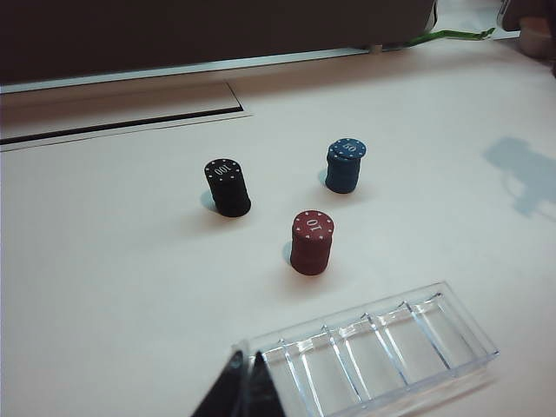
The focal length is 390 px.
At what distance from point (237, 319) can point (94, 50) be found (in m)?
0.48

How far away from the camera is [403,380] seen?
0.32 metres

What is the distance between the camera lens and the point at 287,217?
1.470 feet

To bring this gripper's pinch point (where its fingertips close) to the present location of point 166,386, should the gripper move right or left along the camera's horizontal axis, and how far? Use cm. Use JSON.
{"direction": "left", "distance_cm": 8.2}

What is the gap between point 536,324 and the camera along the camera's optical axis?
1.198ft

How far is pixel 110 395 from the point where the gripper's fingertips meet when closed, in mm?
258

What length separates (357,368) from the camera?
32.5 cm

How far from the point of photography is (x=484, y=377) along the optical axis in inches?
12.81

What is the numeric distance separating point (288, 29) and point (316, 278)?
0.48 metres

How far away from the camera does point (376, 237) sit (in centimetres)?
43.4

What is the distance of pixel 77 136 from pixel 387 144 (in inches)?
16.76

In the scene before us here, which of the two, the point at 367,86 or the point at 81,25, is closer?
the point at 81,25

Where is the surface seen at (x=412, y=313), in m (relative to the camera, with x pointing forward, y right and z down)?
(0.367, 0.118, 0.096)

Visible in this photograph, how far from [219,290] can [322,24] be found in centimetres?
53.6

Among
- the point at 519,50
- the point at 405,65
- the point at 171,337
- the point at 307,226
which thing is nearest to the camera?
the point at 171,337

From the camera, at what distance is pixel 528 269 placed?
0.41 meters

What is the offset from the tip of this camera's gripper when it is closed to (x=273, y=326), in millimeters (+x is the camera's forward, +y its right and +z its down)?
(253, -1, 65)

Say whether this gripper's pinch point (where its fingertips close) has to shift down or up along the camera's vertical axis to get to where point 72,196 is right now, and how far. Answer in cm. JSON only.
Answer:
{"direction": "up", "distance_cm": 5.3}

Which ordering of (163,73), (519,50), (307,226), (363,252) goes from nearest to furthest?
(307,226) < (363,252) < (163,73) < (519,50)

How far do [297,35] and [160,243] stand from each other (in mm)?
472

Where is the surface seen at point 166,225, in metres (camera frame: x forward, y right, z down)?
(0.427, -0.129, 0.017)

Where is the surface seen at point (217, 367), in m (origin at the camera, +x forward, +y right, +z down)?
(0.319, -0.055, 0.127)

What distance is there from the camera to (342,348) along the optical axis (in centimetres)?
33.7

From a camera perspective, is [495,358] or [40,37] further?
[40,37]

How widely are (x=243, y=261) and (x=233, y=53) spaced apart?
42.8 cm

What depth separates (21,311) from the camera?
1.126ft

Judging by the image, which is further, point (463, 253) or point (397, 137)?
point (397, 137)
